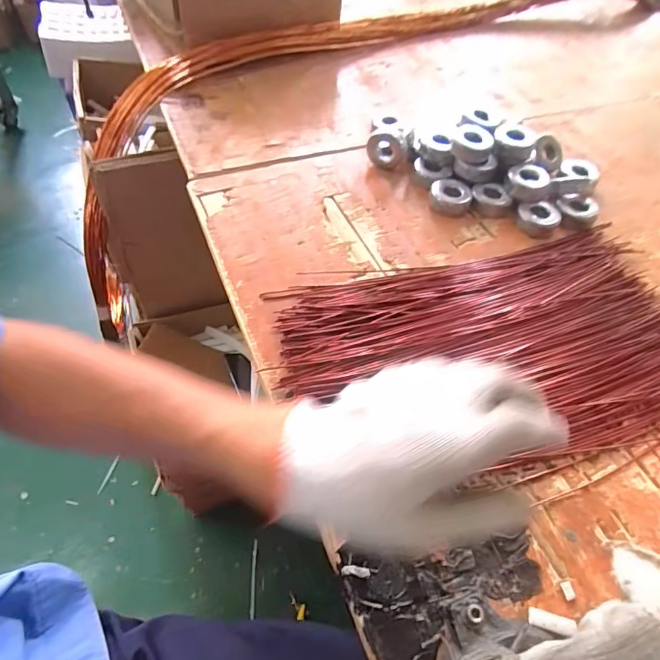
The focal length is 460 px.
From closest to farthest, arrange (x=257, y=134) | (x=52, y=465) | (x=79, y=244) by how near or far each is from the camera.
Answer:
(x=257, y=134), (x=52, y=465), (x=79, y=244)

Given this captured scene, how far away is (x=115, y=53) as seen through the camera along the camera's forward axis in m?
1.320

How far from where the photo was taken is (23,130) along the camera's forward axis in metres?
1.971

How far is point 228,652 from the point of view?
416 millimetres

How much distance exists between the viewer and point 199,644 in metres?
0.422

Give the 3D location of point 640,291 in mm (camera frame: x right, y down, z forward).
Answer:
(342, -43, 506)

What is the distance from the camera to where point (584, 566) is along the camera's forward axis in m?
0.347

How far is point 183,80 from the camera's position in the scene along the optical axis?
0.732 meters

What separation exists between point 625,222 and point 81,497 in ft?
3.996

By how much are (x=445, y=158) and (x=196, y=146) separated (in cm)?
34.5

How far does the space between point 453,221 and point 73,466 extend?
1066mm

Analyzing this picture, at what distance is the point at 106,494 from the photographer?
3.599ft

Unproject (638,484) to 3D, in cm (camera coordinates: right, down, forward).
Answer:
(26.1, 13.1, 38.8)

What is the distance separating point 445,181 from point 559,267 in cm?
17.6

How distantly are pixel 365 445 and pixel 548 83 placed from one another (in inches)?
33.79

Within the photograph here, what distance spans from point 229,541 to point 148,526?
0.621 feet

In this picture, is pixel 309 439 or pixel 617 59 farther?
pixel 617 59

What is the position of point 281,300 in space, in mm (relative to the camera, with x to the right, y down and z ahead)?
(-51, -31, 482)

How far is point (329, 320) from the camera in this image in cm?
45.6

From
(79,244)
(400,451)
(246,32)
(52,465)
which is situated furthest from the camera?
(79,244)

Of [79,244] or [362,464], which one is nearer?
[362,464]

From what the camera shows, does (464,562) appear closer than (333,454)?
No

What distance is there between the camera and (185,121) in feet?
2.209
